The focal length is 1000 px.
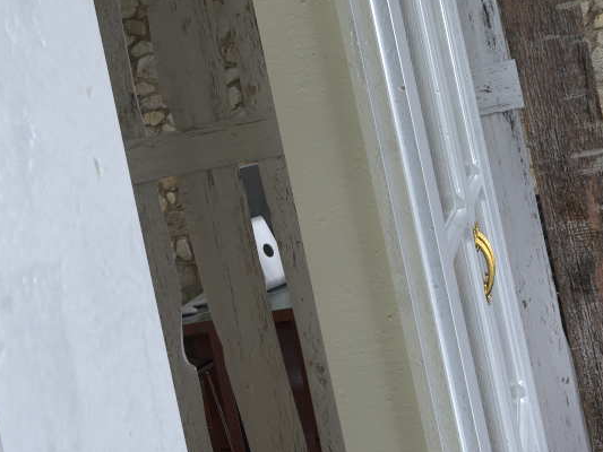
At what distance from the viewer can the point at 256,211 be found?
395 cm

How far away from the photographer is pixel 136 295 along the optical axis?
0.91 feet

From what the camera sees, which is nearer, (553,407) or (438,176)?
(438,176)

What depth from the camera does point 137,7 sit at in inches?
220

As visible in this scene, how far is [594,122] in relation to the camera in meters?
2.40

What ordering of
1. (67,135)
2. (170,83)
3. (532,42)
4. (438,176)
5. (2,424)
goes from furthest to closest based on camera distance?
(170,83), (532,42), (438,176), (67,135), (2,424)

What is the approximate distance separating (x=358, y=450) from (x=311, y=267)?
0.19 m

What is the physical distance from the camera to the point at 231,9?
255 centimetres

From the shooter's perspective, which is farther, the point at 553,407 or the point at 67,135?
the point at 553,407

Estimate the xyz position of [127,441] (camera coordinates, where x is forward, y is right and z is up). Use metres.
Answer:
(0.26, -0.04, -0.05)

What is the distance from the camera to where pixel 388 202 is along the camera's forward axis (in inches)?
38.6

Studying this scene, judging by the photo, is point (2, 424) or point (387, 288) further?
point (387, 288)

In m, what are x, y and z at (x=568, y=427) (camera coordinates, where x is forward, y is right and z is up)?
(2.53, 0.65, -0.49)

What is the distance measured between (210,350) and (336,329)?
136 inches

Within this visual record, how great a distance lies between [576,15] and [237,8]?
0.84 metres

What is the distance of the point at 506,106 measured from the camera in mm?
2436

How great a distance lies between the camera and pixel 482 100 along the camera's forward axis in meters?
2.45

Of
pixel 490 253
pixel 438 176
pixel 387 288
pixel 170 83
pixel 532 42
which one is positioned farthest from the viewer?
pixel 170 83

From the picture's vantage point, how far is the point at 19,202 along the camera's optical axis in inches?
8.8

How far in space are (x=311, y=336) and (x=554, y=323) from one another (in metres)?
0.61

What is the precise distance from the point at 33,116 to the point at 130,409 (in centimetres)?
8

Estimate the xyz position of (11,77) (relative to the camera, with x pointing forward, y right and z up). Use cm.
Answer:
(23, -7, 3)

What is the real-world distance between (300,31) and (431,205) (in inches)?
8.5
